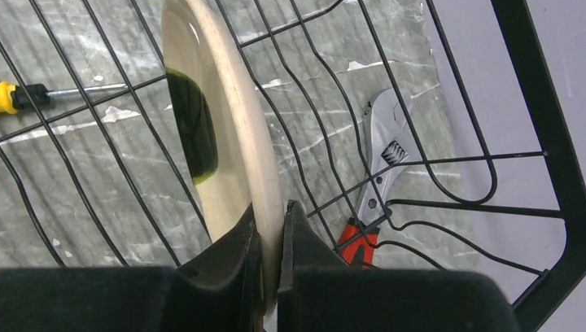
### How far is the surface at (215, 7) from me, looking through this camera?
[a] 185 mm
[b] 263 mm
b

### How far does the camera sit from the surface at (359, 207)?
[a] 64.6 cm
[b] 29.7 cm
b

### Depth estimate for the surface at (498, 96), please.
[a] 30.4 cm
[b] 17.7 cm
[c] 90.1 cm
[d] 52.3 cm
a

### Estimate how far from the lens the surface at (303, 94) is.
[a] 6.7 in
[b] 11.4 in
b

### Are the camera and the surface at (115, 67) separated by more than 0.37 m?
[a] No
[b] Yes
a

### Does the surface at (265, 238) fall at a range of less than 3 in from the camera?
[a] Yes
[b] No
b

